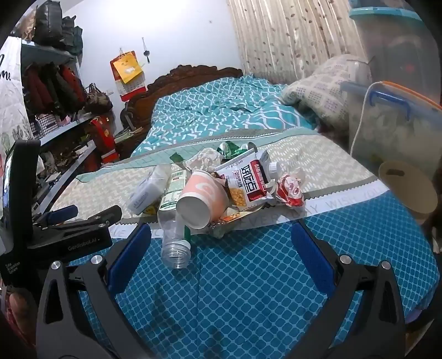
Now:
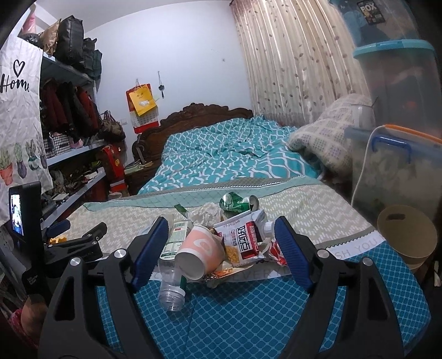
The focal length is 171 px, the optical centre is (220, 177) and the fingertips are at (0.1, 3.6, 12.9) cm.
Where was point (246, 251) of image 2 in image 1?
[253, 192]
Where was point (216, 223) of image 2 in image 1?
[217, 166]
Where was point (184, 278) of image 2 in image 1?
[188, 229]
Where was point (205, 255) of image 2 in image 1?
[209, 198]
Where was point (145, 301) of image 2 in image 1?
[147, 263]
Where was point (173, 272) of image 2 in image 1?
[175, 225]
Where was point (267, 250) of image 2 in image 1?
[274, 192]
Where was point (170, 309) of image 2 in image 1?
[176, 267]
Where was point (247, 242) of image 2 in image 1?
[253, 182]
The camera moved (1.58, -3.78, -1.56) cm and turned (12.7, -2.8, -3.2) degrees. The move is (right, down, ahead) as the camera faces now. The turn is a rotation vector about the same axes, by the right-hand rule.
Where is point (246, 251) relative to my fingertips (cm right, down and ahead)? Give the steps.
Match in image 1: (253, 192)
Lens distortion: too large to triangulate
Depth by eye ~ 24.5 cm
Right of the camera ~ 4.1 cm
Down from the camera ~ 11.5 cm
Offset = (right, down, depth) - fingertips = (4.1, 11.5, 24.5) - (0.1, 3.6, 12.9) = (4.0, 7.9, 11.6) cm
Is that point where the fingertips would close? no
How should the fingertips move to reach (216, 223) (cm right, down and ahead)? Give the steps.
Match in image 1: (217, 166)
Lens distortion: too large to triangulate
Depth by eye ~ 32.7 cm
Right of the camera ~ -0.8 cm
Down from the camera ~ 9.0 cm
Offset = (right, down, depth) - fingertips = (-0.8, 9.0, 32.7) - (0.1, 3.6, 12.9) = (-0.9, 5.4, 19.8) cm
Is that point where the fingertips would close? no
